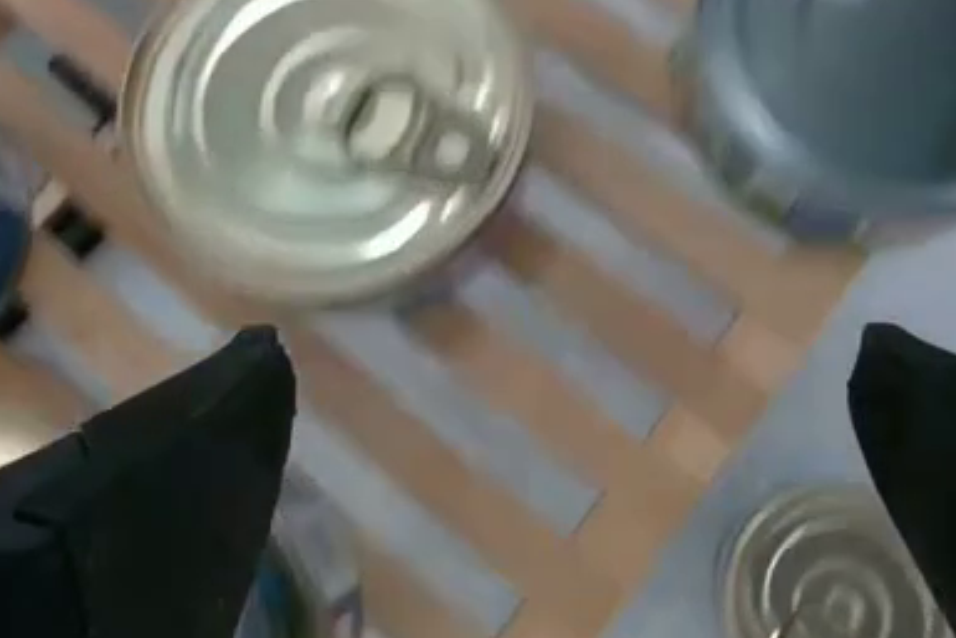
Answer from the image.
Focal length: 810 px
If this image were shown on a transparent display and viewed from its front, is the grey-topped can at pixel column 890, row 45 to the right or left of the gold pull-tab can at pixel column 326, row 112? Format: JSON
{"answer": "right"}

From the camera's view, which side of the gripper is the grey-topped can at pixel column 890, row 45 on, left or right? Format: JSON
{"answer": "right"}

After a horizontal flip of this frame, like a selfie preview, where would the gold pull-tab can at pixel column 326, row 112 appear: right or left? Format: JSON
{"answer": "right"}

